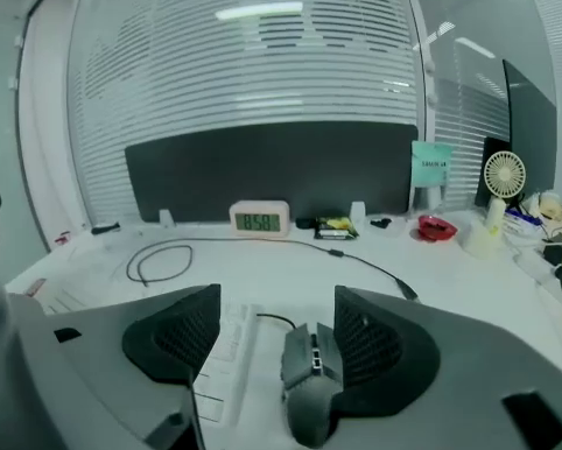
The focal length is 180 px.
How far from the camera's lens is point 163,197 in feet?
1.420

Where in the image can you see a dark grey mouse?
(308,372)

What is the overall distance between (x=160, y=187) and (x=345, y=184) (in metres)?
0.493

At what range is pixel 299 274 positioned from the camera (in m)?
0.302

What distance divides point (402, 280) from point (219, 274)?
0.315 m

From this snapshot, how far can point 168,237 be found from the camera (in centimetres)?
42.0

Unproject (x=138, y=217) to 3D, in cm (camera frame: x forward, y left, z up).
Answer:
(52.4, 51.2, 1.4)

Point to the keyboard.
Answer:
(220, 339)

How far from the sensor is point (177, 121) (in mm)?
400

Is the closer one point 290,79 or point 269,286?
point 269,286

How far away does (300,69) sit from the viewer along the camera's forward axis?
1.128 feet

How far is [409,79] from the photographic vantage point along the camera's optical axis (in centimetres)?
32.9

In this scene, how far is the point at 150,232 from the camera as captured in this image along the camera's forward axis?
445 millimetres

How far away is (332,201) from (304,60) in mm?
373

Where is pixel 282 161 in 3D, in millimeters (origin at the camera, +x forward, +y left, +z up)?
(386, -5, 145)

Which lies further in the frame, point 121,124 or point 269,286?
point 121,124

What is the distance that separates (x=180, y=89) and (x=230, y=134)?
23.8 cm

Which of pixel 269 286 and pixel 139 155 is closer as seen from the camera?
pixel 269 286

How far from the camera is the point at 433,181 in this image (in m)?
0.381
